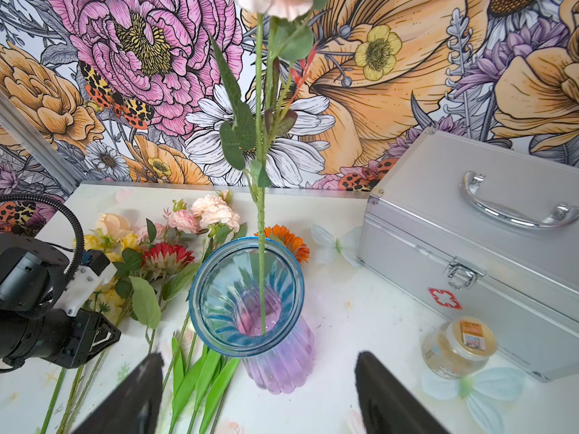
Prompt: To move the metal box located at (497, 265) away from the middle of the image, do I slide it left or right?
Response: right

Prompt: Viewing the camera frame correctly, on which side of the gripper is the vase, left or right?
Response: left

